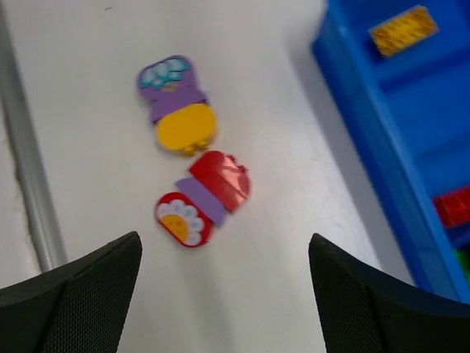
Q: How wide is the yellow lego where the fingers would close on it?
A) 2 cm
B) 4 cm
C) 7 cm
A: B
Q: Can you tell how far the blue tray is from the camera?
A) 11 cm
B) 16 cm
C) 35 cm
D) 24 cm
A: C
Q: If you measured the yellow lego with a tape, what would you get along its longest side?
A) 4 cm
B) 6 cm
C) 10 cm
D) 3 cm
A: B
